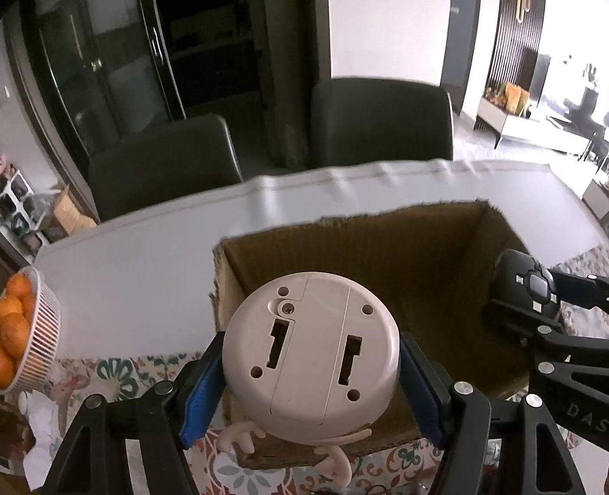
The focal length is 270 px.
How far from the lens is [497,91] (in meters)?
1.66

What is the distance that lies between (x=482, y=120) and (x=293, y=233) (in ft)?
9.11

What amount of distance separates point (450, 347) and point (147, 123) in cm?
154.1

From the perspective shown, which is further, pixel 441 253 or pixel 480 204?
pixel 441 253

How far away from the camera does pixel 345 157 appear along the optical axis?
0.63 meters

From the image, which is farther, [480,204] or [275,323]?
[480,204]

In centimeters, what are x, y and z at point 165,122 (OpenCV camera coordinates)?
(-72.9, -66.5, 114.8)

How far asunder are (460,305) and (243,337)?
26.7 cm

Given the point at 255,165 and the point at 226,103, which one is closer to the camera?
the point at 255,165

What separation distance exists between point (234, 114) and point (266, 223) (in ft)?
7.81

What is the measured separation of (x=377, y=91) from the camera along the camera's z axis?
546 millimetres

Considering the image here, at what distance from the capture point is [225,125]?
45.1cm

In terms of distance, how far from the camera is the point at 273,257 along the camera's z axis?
19.7cm

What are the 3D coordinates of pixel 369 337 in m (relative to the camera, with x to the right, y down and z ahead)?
(0.023, 0.032, 0.089)

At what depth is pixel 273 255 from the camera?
0.20 m

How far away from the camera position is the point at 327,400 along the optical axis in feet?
0.24

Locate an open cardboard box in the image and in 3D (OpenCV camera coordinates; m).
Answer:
(359, 250), at (0.043, 0.002, 0.207)

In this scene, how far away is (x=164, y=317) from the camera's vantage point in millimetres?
314
